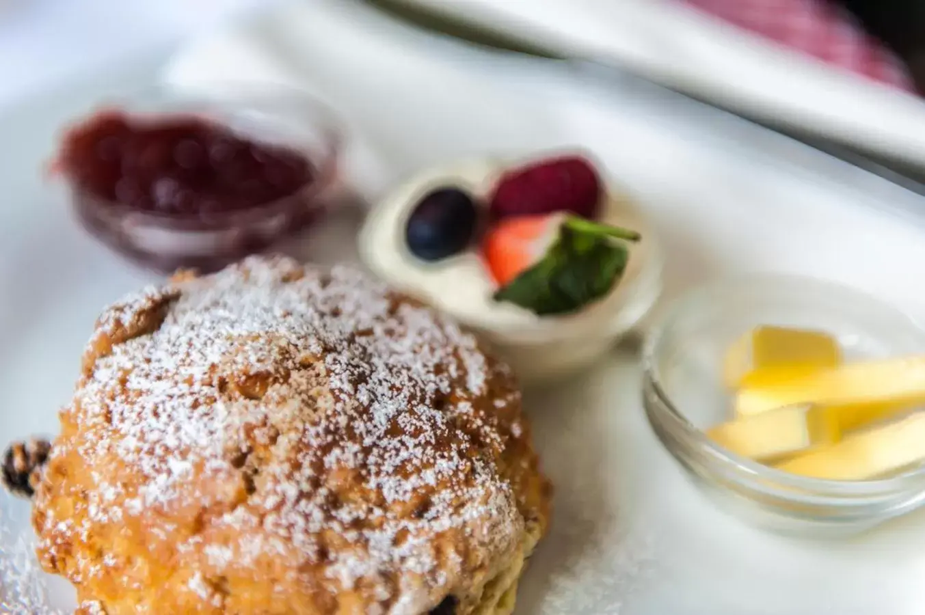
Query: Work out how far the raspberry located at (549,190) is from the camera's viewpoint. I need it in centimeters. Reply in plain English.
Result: Around 26.7 cm.
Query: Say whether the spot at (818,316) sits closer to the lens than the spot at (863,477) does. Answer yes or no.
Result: No.
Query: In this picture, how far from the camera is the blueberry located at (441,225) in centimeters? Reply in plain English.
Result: 26.5 cm from the camera.
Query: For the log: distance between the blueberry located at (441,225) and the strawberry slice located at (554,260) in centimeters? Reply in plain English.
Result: About 2.6 cm apart.
